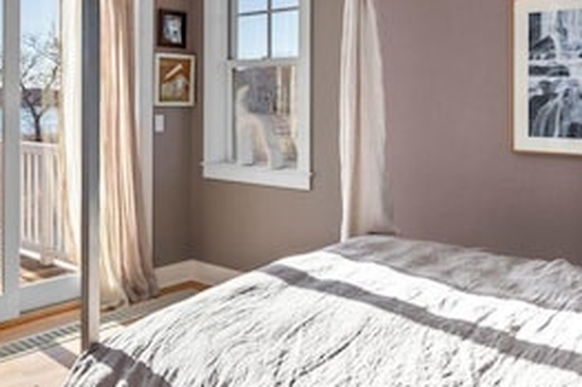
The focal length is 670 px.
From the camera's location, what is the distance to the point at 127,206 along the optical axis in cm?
413

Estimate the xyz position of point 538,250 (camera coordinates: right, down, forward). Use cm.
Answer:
(111, 24, 325)

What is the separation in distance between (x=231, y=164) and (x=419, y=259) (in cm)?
213

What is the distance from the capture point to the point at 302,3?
390cm

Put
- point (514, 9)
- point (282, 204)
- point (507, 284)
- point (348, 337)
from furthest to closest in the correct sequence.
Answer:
point (282, 204) → point (514, 9) → point (507, 284) → point (348, 337)

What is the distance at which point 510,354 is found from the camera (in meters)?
1.71

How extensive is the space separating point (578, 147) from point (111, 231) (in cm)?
260

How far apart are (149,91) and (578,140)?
249cm

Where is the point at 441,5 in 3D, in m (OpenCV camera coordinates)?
(0.75, -0.96, 3.37)

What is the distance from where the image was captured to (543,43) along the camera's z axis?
3081 mm

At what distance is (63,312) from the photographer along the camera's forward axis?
12.8 ft

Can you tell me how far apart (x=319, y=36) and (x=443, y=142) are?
98 centimetres

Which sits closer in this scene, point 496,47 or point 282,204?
point 496,47

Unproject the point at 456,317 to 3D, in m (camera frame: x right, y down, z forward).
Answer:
(0.44, 0.32, 1.96)

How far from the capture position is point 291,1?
406 centimetres

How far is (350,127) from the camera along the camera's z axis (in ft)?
9.07

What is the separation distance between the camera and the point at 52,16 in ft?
12.1

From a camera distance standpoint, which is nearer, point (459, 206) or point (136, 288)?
point (459, 206)

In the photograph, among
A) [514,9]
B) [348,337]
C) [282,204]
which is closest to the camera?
[348,337]

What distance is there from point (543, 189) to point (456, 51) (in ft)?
2.48

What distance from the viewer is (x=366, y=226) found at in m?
2.89

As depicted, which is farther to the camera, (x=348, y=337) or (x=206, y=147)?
(x=206, y=147)

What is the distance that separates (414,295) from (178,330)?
746 mm
